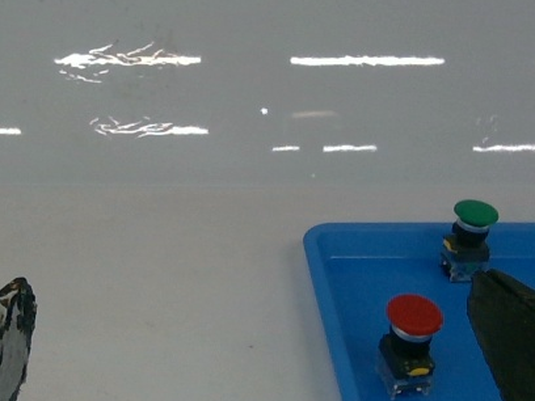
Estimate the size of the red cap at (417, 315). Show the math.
Actual span ≈ 3.8 cm
Opposite edges: (387, 315), (442, 315)
Apparent span = 442 - 387 = 55 px
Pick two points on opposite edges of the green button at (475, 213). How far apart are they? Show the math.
Actual span ≈ 3.8 cm
Opposite edges: (454, 209), (497, 217)
Apparent span = √((497 - 454)² + (217 - 209)²) = 44 px
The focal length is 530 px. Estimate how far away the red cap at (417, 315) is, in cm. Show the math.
Distance = focal length · actual span / apparent span = 530 · 3.8 / 55 = 36.6 cm
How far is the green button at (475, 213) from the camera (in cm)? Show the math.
Distance = focal length · actual span / apparent span = 530 · 3.8 / 44 = 45.8 cm
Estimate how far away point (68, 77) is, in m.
0.69
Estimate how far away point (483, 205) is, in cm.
49.2
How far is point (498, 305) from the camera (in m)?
0.09
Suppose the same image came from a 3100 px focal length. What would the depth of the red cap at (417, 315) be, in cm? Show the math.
Distance = focal length · actual span / apparent span = 3100 · 3.8 / 55 = 214.2 cm
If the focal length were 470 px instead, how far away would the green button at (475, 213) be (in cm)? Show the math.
Distance = focal length · actual span / apparent span = 470 · 3.8 / 44 = 40.6 cm
